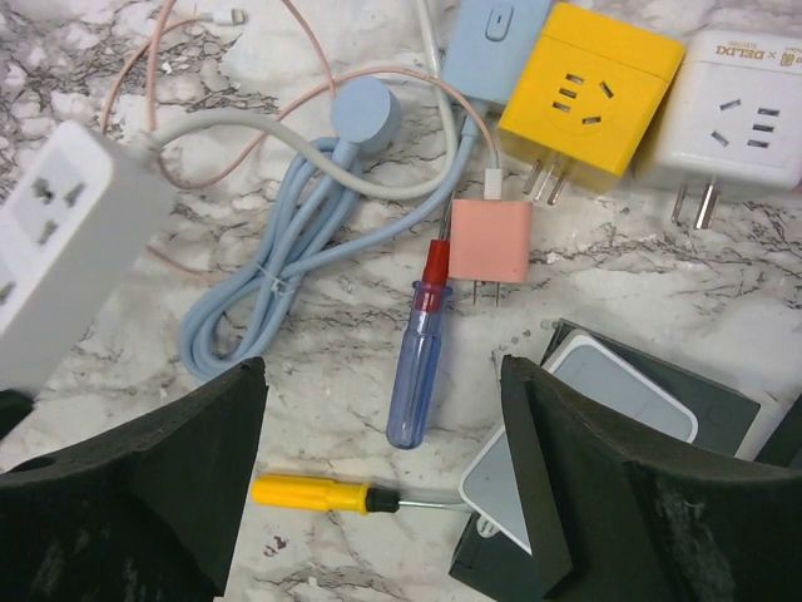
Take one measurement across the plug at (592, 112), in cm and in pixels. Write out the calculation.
Actual span ≈ 5.7 cm
Edges: (521, 79), (642, 136)
Apparent span = sqrt((642 - 521)^2 + (136 - 79)^2) = 134 px
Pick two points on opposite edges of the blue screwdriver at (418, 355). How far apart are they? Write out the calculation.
Actual span ≈ 14.4 cm
Edges: (401, 448), (449, 202)
Apparent span = sqrt((449 - 401)^2 + (448 - 202)^2) = 251 px
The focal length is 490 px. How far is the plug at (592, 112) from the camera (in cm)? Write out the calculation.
Distance = focal length * actual span / apparent span = 490 * 5.7 / 134 = 20.8 cm
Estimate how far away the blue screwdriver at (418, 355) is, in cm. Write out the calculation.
Distance = focal length * actual span / apparent span = 490 * 14.4 / 251 = 28.1 cm
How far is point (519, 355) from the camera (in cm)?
28.4
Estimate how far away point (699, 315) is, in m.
0.258
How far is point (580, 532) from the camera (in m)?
0.084
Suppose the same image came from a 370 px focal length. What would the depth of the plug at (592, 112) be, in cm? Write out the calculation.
Distance = focal length * actual span / apparent span = 370 * 5.7 / 134 = 15.7 cm
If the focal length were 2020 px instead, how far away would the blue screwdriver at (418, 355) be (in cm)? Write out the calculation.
Distance = focal length * actual span / apparent span = 2020 * 14.4 / 251 = 115.9 cm
